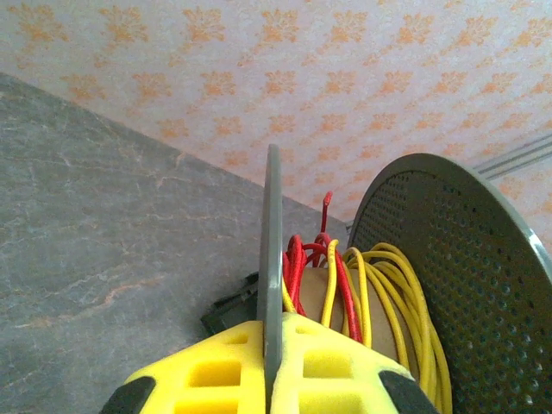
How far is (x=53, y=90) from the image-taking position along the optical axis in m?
0.48

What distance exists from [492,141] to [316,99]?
43.9cm

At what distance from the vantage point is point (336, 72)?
51.3 centimetres

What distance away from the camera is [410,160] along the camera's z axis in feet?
0.55

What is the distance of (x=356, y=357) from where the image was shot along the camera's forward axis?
2.66 inches

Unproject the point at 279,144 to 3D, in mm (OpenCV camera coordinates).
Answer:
(15, -122, 654)

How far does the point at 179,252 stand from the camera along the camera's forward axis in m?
0.53

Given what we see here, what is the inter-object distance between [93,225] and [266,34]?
34.1cm

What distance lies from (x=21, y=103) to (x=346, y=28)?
440 mm

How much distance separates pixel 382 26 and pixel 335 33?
6.4cm

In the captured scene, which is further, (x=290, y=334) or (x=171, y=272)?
(x=171, y=272)

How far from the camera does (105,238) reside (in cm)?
45.4

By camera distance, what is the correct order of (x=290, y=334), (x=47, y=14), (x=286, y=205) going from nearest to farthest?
1. (x=290, y=334)
2. (x=47, y=14)
3. (x=286, y=205)

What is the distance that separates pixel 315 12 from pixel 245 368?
45.8 cm

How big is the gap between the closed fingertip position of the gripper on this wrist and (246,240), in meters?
0.56

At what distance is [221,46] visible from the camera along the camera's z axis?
45.1 cm

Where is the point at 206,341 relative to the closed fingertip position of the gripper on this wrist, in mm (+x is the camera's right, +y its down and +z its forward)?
(-16, -4, -17)

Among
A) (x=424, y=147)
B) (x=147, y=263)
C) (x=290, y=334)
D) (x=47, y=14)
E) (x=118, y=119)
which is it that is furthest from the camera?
(x=424, y=147)

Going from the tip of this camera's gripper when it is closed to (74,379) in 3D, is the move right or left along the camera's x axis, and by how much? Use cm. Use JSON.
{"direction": "left", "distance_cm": 21.6}

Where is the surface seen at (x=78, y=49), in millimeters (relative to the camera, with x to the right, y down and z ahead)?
(-246, -202, 428)

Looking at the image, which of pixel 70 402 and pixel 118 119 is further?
pixel 118 119

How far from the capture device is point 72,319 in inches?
15.26

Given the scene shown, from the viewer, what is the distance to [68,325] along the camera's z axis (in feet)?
1.25

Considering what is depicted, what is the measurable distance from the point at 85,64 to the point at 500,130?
76.3 cm

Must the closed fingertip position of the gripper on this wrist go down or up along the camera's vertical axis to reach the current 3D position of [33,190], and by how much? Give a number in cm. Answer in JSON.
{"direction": "up", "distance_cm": 5.6}

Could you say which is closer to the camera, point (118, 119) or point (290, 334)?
point (290, 334)

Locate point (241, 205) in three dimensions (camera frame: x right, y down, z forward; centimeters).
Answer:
(-6.2, -0.4, 68.5)
